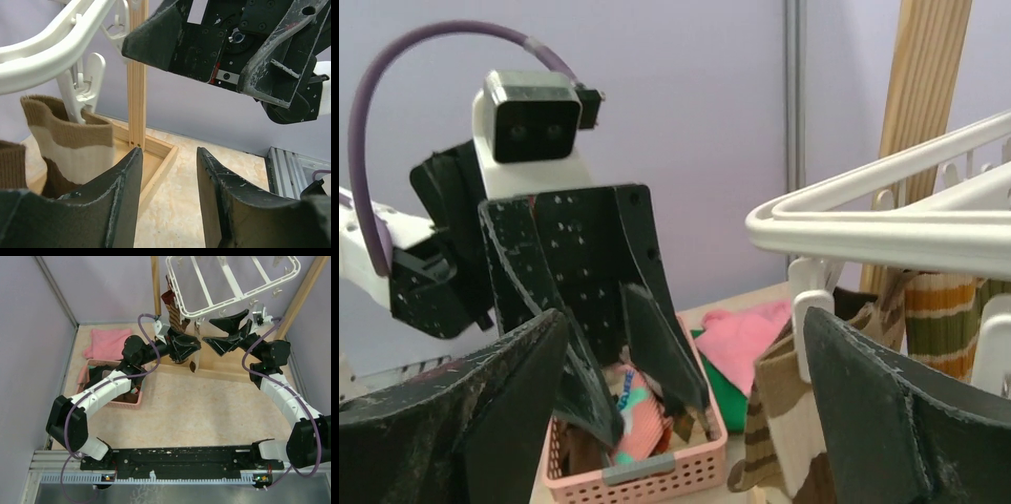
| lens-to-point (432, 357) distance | 34 inches. |
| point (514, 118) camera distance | 9 inches. |
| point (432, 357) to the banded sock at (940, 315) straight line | 34 inches. |
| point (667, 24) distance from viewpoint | 30 inches. |
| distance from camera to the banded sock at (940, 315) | 12 inches. |
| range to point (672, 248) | 36 inches. |
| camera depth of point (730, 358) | 28 inches. |
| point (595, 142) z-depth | 31 inches. |
